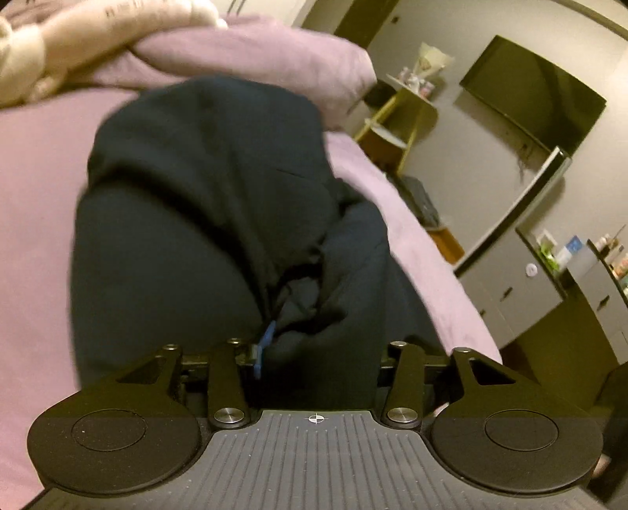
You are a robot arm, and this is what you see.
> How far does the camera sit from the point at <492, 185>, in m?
1.629 m
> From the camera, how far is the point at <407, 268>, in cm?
42.8 cm
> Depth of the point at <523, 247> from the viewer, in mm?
1135 mm
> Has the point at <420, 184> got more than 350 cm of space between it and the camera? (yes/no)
No
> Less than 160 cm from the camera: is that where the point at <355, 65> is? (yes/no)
Yes
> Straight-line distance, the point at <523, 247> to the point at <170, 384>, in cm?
148.8 cm
